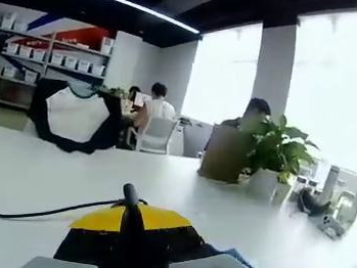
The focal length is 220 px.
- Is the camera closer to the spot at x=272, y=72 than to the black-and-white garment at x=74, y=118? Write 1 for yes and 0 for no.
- 0
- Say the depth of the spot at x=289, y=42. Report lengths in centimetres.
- About 250 centimetres from the camera.
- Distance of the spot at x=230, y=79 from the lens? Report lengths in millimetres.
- Around 3497 millimetres.
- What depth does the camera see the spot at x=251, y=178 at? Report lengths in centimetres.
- I'd say 97 centimetres.
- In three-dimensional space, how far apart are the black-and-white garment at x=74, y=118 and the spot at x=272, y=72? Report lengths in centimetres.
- Just about 269 centimetres.
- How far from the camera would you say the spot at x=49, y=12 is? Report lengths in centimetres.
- About 385 centimetres from the camera.
